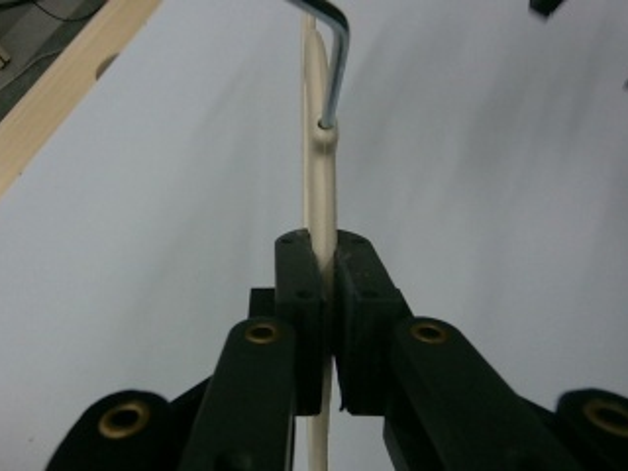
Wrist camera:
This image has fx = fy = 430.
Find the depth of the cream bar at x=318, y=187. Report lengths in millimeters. 105mm
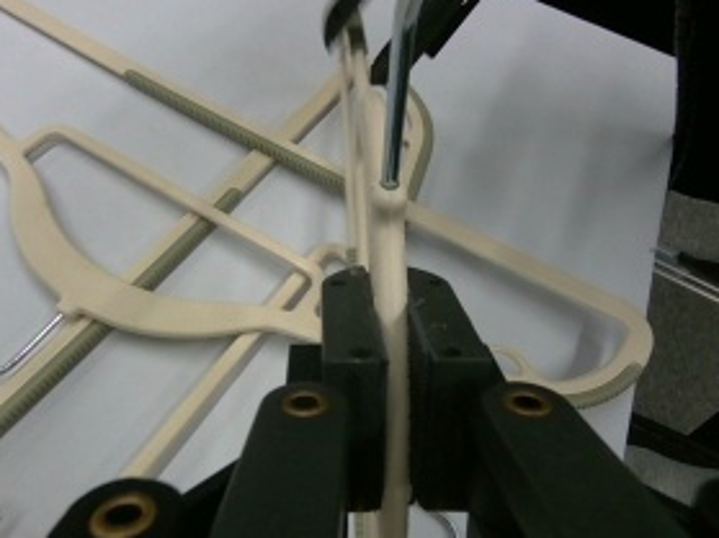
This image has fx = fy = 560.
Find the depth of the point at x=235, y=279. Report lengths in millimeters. 238mm
